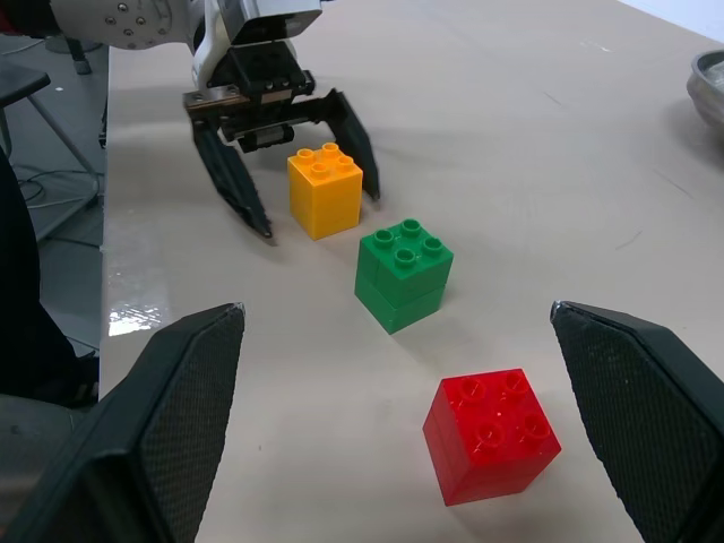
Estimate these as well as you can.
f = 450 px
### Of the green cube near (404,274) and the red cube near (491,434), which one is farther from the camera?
The green cube.

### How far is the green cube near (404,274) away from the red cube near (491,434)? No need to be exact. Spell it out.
Seventy-two millimetres.

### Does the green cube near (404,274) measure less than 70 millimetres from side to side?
Yes.

